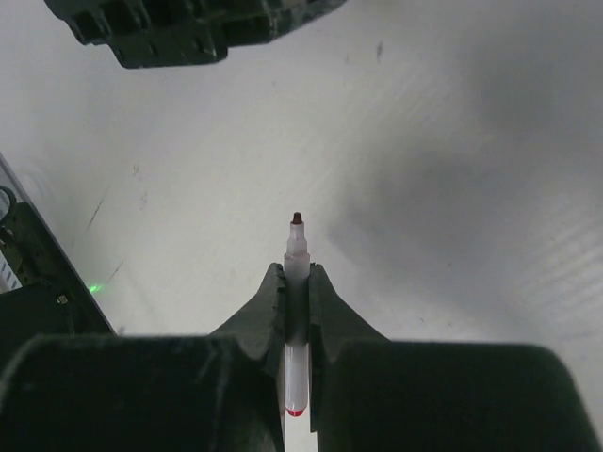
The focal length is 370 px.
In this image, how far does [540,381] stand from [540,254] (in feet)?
0.39

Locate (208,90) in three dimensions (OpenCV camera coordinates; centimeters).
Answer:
(-4.9, -7.1, 18.9)

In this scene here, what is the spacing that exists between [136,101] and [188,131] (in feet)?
0.15

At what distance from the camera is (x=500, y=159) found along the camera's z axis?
0.13 m

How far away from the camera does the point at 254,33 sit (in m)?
0.08

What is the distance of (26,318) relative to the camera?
0.891 ft

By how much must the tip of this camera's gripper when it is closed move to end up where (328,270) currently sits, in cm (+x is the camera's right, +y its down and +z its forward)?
(1.4, 0.3, 2.7)

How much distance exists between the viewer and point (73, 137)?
0.26 metres

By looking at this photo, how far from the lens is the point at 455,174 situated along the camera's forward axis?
0.14 meters

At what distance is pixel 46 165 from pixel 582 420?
344 mm

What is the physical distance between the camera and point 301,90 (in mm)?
163

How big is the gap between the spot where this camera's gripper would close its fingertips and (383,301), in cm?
4.4

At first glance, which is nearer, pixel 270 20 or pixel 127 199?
pixel 270 20

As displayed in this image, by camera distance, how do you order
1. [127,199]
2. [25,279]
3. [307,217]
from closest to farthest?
[307,217] < [127,199] < [25,279]

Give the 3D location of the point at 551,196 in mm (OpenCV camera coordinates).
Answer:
(86, -11, 125)

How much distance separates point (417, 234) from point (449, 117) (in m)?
0.05

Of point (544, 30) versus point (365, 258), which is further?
point (365, 258)

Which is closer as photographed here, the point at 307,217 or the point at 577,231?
the point at 577,231

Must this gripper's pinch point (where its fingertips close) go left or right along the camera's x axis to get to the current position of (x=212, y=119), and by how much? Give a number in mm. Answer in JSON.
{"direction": "left", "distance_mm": 46}

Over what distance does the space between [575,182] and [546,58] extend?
0.04 meters

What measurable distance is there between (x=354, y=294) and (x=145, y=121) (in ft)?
0.52

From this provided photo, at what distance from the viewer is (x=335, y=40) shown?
0.495 feet

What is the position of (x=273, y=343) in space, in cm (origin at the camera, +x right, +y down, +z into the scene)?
(-0.6, 2.3, 7.3)

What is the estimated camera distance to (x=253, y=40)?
0.08 metres

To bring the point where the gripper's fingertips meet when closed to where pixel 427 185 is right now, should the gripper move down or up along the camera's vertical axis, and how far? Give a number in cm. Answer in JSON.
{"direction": "up", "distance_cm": 3.5}

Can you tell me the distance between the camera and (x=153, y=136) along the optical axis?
0.22 m

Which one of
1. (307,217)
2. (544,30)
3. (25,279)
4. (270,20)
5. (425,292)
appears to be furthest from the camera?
(25,279)
